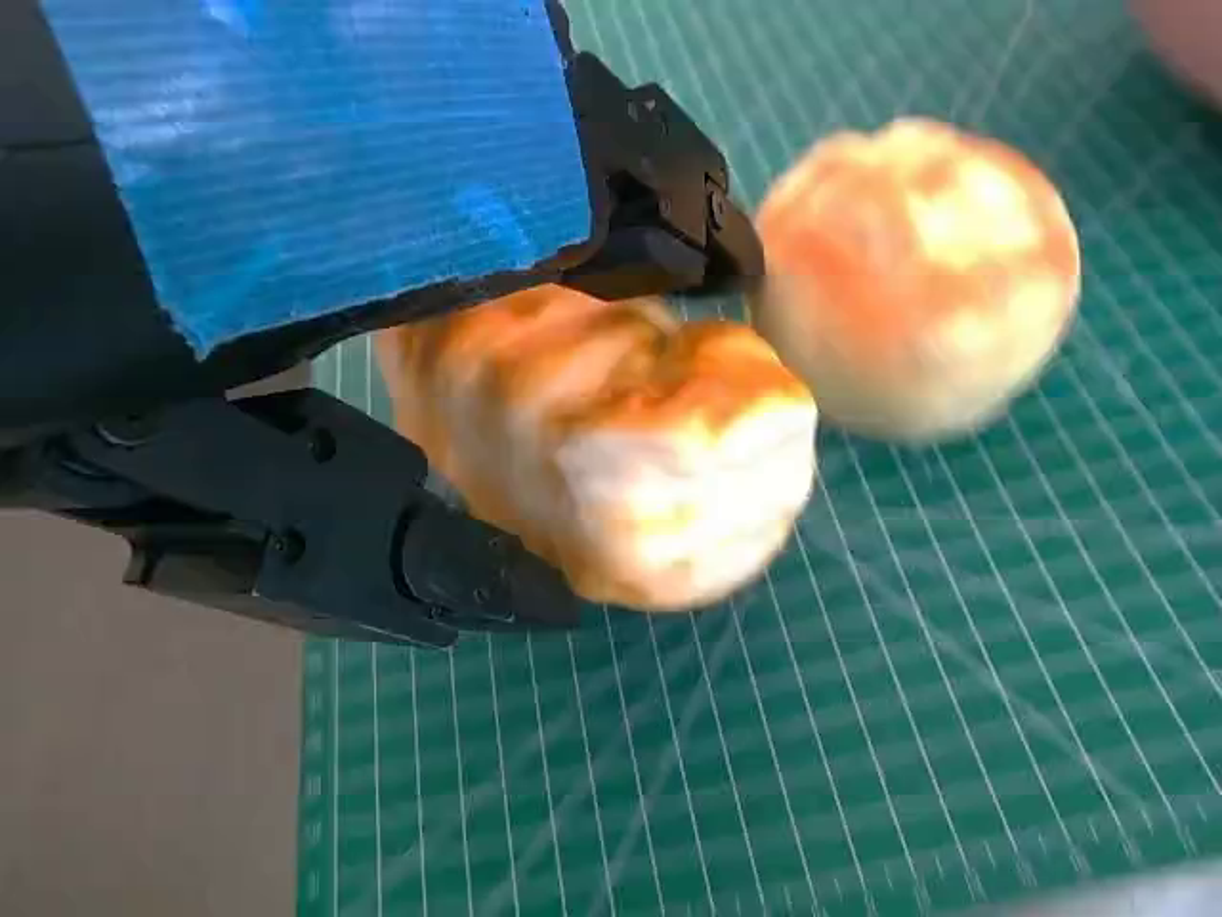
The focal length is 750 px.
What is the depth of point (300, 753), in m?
0.173
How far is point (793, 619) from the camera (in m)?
0.168
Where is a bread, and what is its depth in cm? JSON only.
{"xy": [919, 297], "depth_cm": 15.0}
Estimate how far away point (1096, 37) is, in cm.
24.2
